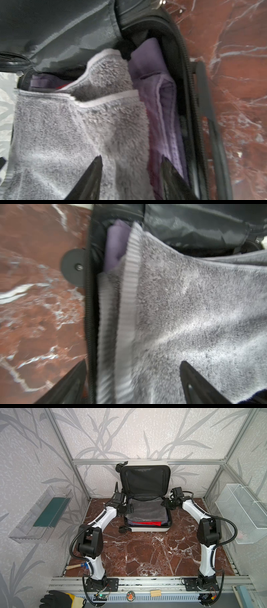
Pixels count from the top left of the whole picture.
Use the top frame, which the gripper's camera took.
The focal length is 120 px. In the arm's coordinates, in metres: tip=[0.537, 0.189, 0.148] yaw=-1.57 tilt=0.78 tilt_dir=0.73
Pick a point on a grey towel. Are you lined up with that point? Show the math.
Grey towel: pixel (54, 133)
Where the gripper would land, going straight down: (147, 148)
Error right in the picture ≈ -0.137 m
Error up in the picture ≈ 0.002 m
Picture right, in the arm's axes = (cos(yaw), sin(yaw)) = (cos(-1.57), sin(-1.57)) = (0.001, -1.000)
Picture up, in the arm's axes = (-sin(yaw), cos(yaw)) = (1.000, 0.001)
Move = error right × picture right + error up × picture up = -0.137 × (0.001, -1.000) + 0.002 × (1.000, 0.001) = (0.002, 0.137) m
Target = tip + move = (0.537, 0.189) + (0.002, 0.137) = (0.539, 0.326) m
Distance to move = √(0.002² + 0.137²) = 0.137 m
Lined up (within 0.02 m)? 0.137 ≥ 0.02, so no
